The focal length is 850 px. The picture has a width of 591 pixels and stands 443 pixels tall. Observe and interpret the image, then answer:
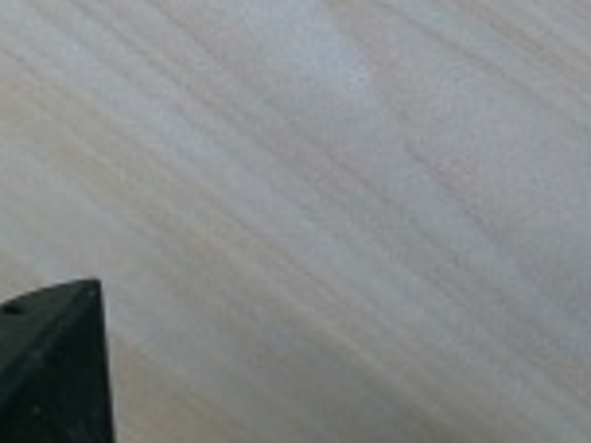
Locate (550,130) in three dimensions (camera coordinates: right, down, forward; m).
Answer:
(0.045, -0.016, 0.148)

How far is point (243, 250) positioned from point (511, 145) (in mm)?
50

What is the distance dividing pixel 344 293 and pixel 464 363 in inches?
0.92

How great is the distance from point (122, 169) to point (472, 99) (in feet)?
0.201

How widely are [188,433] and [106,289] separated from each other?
0.027 m

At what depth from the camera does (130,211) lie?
0.142 meters

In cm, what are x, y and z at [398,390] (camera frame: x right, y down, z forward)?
(1.7, 2.8, 13.7)

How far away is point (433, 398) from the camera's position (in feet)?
0.449

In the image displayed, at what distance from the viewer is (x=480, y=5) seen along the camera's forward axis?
15.2 centimetres

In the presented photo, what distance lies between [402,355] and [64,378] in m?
0.067

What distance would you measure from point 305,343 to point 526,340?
37 mm

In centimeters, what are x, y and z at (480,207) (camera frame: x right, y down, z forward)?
(3.2, -0.2, 14.4)

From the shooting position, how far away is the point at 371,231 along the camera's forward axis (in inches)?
5.62

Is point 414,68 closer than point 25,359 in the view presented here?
No

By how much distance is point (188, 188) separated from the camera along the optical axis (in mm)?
143

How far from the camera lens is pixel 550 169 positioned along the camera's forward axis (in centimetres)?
14.6

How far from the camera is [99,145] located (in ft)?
0.474

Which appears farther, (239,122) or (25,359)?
(239,122)

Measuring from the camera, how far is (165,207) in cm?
14.3

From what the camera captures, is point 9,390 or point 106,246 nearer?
point 9,390

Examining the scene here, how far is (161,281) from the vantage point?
14.0cm
